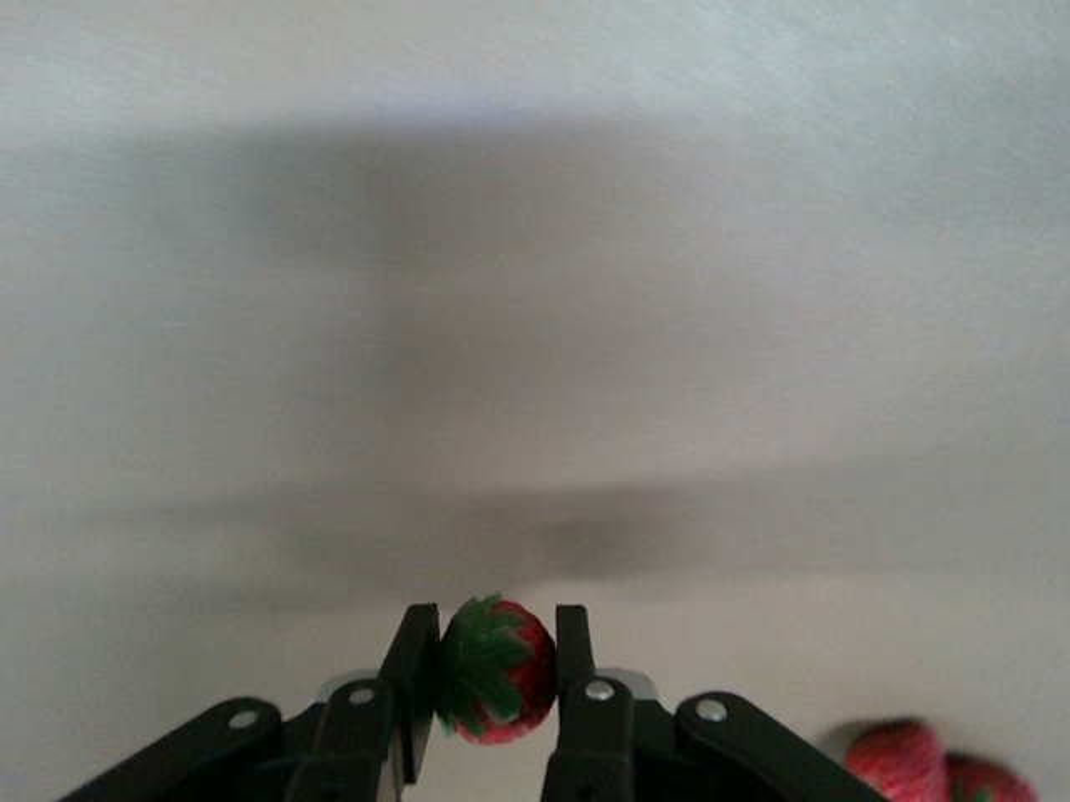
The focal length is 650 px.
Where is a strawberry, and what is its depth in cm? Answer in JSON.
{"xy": [495, 689], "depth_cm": 13.4}
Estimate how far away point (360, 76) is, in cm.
14.4
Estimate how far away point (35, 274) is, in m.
0.167
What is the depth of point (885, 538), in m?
0.187
